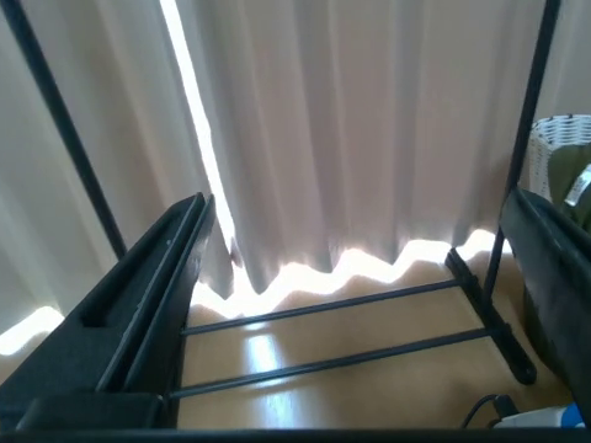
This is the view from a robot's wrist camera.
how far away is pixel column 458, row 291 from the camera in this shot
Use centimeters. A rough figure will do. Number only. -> 101
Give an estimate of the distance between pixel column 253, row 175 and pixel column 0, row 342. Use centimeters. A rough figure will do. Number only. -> 79
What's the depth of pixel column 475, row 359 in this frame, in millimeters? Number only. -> 854
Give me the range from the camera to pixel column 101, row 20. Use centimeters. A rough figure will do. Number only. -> 72
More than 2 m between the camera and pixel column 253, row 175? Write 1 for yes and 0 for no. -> 0
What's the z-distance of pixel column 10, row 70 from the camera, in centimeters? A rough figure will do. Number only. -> 73
